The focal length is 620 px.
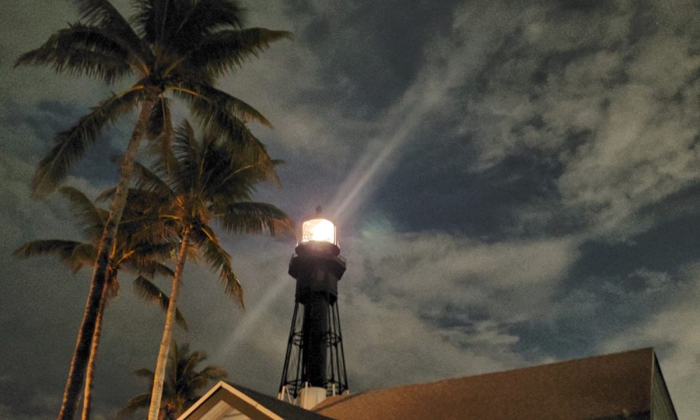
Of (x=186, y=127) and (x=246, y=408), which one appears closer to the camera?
(x=246, y=408)

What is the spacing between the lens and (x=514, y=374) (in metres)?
16.1

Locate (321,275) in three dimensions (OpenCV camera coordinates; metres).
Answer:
(-1.36, 3.15, 29.86)

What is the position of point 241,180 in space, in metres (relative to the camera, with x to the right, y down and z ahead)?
(-3.78, -1.01, 21.55)

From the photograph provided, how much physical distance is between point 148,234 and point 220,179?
10.4 ft

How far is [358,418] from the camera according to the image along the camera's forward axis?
17.2 metres

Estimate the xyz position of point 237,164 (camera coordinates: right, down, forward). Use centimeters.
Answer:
(-383, -156, 2116)

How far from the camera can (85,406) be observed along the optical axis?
23609 millimetres

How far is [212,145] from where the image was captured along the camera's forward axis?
2153 cm

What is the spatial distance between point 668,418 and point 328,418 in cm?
866

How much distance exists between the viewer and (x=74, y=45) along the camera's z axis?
16.1m

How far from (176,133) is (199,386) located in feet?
65.9

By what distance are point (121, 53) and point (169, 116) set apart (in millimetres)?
2501

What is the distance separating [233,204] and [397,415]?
9262mm

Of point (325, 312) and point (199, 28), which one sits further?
point (325, 312)

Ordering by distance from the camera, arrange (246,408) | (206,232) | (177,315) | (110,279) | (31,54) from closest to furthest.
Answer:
(246,408) → (31,54) → (206,232) → (110,279) → (177,315)

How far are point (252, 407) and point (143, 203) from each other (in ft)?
41.5

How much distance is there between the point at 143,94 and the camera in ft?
54.9

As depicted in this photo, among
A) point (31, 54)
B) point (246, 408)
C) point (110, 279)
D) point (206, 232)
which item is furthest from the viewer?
point (110, 279)

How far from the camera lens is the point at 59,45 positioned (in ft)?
51.9

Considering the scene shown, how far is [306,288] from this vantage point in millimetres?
29672

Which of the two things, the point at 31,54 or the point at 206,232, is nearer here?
the point at 31,54

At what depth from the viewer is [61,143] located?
1585 centimetres
